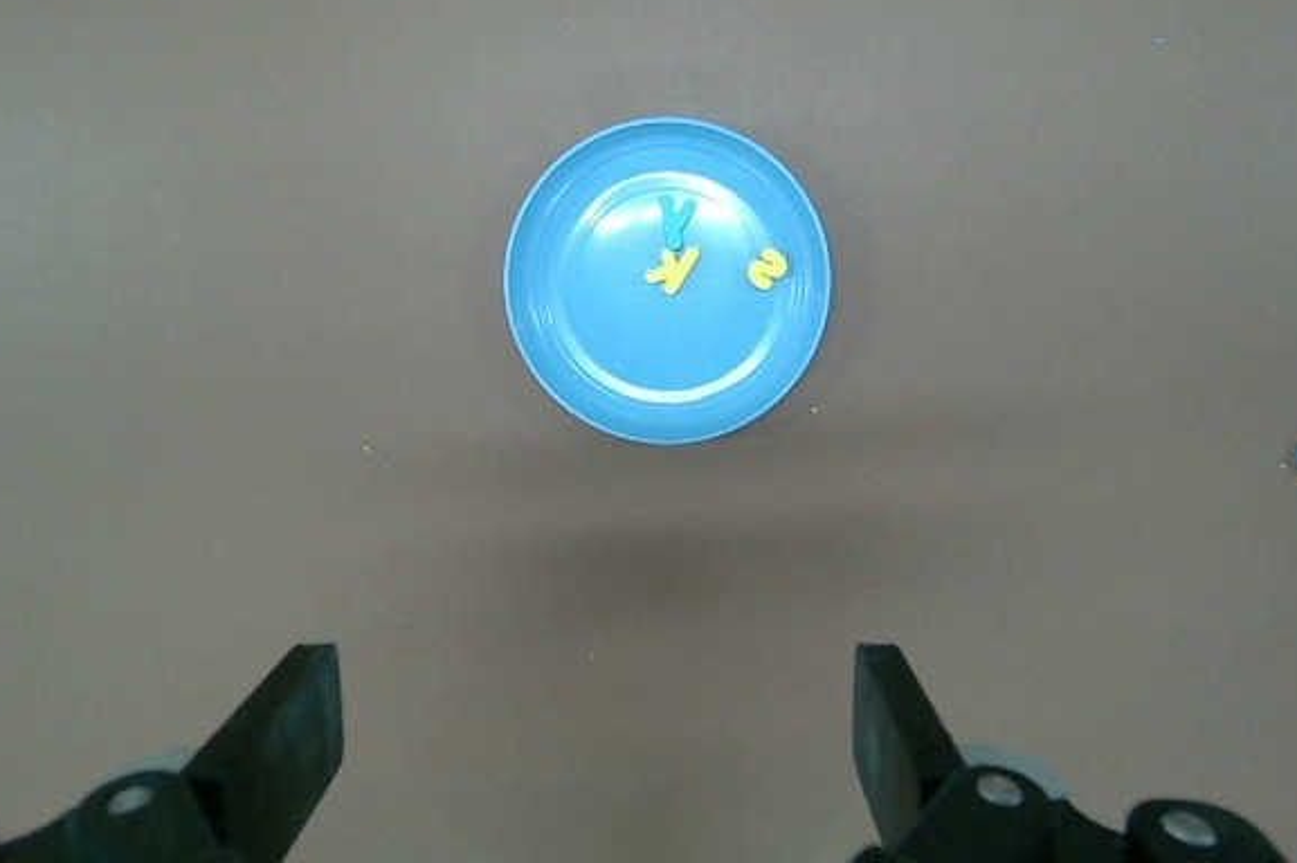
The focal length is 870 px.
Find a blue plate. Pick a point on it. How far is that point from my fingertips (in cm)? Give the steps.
Where the fingertips would meet: at (599, 662), depth ~ 16.4 cm
Blue plate: at (670, 268), depth ~ 53.8 cm
Ahead = object depth - fingertip depth = 53.8 - 16.4 = 37.4 cm
Right of the fingertips ~ 2.0 cm
Down from the fingertips ~ -10.2 cm
Total distance = sqrt(ahead**2 + right**2 + down**2) = sqrt(37.4**2 + 2.0**2 + (-10.2)**2) = 38.8 cm
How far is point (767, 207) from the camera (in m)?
0.530
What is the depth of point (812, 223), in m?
0.516
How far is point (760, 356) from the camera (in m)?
0.540
